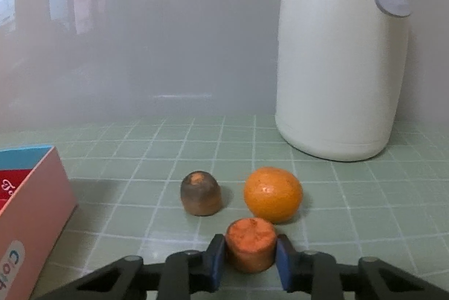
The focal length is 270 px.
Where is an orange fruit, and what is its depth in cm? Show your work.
Position in the image: (272, 191)
Edges: (245, 183), (299, 204)
Apparent span = √((299 − 245)² + (204 − 183)²) = 58 px
True span ≈ 3.9 cm
Depth = focal length × true span / apparent span = 270 × 3.9 / 58 = 18.2 cm
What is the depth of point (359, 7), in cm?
16.9
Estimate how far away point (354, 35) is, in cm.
18.3
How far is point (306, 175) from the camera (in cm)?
23.9
